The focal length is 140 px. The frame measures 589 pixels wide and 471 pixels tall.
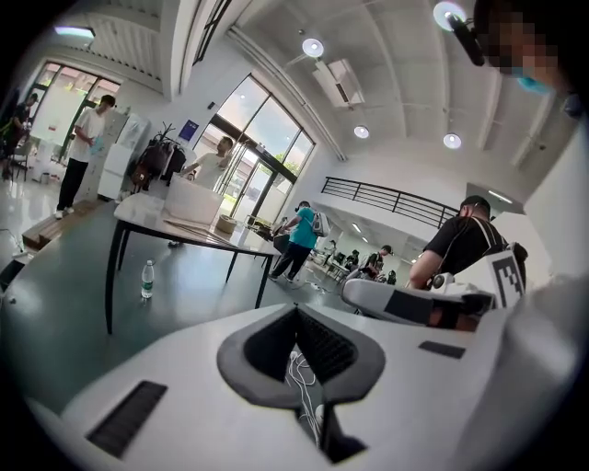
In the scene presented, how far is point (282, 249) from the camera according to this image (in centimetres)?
260.7

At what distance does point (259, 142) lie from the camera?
385.8cm

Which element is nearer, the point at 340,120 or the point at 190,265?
the point at 190,265

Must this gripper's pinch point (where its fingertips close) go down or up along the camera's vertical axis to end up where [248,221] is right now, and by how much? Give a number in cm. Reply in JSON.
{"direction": "up", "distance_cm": 54.9}

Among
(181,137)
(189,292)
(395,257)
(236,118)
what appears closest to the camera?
(189,292)

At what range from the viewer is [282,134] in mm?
4253

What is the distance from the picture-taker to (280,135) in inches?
166.30

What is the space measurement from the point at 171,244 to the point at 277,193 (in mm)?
4015

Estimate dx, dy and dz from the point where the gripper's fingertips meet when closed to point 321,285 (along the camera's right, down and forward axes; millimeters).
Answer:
(725, 1219, 3263)

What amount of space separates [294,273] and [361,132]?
5.04m

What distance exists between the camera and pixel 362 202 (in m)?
4.71

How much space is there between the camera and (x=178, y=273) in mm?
1317

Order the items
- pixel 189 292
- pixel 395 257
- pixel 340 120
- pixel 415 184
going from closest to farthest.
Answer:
pixel 189 292 → pixel 415 184 → pixel 340 120 → pixel 395 257

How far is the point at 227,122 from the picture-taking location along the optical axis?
2.99m

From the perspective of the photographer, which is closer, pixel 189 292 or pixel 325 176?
pixel 189 292

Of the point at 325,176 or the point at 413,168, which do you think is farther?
the point at 325,176

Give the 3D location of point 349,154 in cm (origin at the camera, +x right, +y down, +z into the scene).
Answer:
(258.2, -373.6, 557.3)

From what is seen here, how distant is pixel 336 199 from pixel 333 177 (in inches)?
48.00

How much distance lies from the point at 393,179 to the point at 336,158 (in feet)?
9.45

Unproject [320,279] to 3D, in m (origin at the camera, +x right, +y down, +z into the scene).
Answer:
(0.815, 1.273, 3.904)

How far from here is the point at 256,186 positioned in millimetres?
4449

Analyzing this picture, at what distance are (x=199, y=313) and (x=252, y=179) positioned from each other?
4.14 m

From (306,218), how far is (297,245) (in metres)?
0.50

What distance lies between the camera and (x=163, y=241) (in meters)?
1.65

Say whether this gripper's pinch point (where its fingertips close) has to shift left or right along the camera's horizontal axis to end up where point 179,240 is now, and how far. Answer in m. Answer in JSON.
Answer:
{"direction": "left", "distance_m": 0.586}

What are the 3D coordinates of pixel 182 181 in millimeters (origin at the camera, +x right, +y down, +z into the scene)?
(-657, -323, 674)

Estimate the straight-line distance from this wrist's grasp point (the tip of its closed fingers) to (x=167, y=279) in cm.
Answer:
174.1
